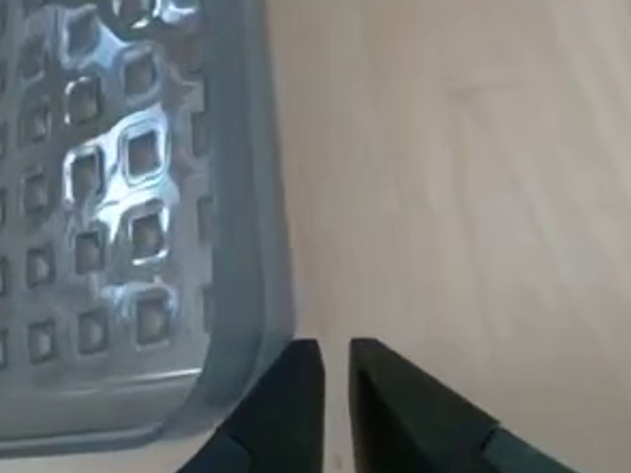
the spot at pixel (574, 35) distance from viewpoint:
5.2 in
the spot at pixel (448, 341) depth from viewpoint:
5.1 in
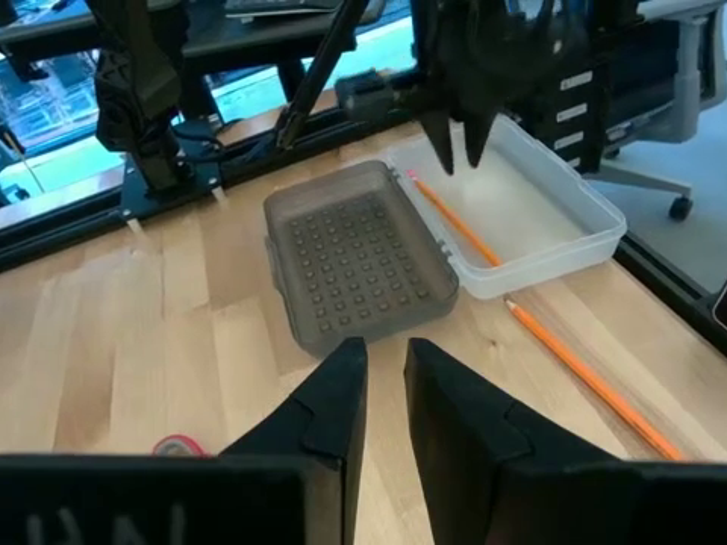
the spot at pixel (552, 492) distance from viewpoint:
1.9 in
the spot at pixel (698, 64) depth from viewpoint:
47.6 in
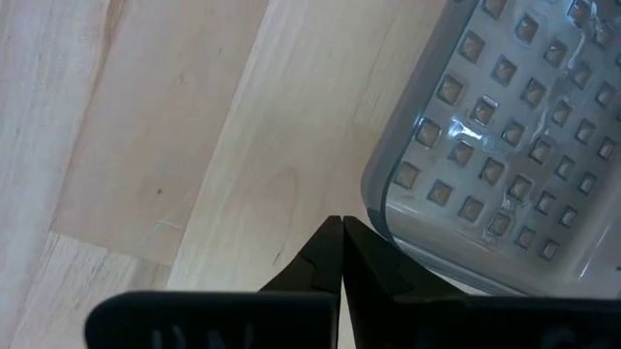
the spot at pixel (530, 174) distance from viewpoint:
5.4 in
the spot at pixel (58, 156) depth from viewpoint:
4.5 in
